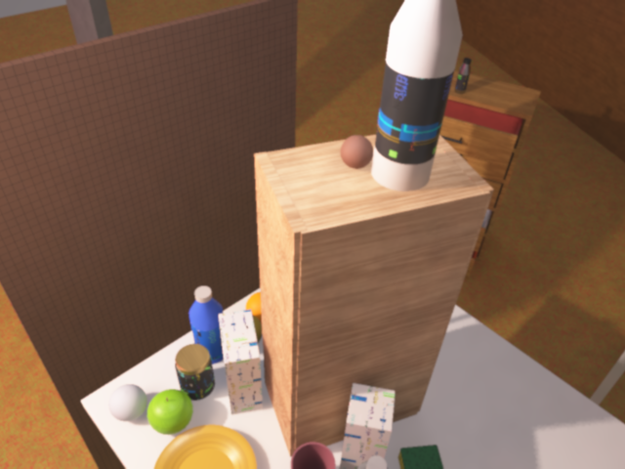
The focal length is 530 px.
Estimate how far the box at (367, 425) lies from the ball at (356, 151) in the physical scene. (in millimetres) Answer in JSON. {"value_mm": 418}
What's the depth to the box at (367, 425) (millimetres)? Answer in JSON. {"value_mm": 797}
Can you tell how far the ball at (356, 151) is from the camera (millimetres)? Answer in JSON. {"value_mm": 655}
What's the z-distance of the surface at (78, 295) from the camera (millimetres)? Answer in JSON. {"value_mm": 1206}
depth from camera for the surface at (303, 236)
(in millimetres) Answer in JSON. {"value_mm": 593}
